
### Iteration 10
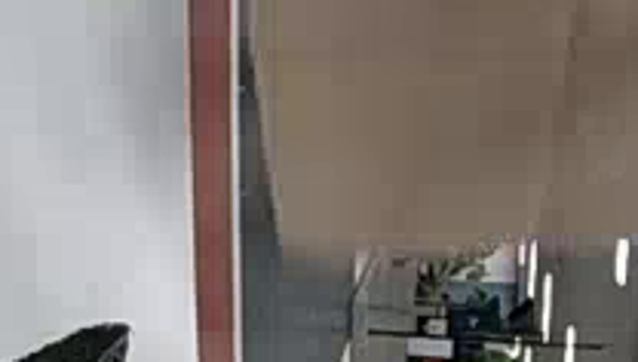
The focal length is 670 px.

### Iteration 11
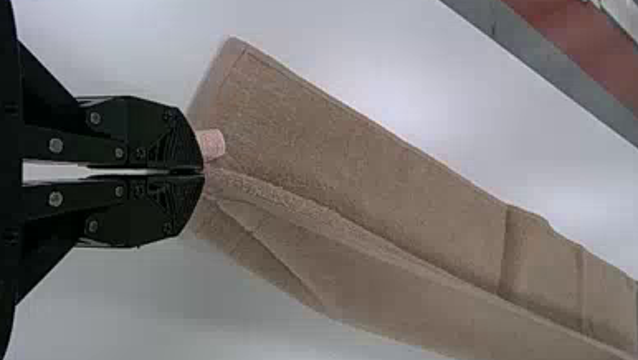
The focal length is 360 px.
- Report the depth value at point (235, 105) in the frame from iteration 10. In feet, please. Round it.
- about 10 feet
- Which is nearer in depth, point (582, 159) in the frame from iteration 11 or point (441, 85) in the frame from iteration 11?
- point (441, 85) in the frame from iteration 11
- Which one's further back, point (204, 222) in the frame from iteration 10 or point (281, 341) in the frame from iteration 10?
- point (281, 341) in the frame from iteration 10
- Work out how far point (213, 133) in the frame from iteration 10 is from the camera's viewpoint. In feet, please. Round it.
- about 10 feet
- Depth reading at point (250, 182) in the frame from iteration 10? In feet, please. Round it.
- about 11 feet
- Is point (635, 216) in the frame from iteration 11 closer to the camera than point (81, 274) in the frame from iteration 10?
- no
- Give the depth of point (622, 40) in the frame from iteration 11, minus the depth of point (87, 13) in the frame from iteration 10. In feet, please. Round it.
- 9 feet
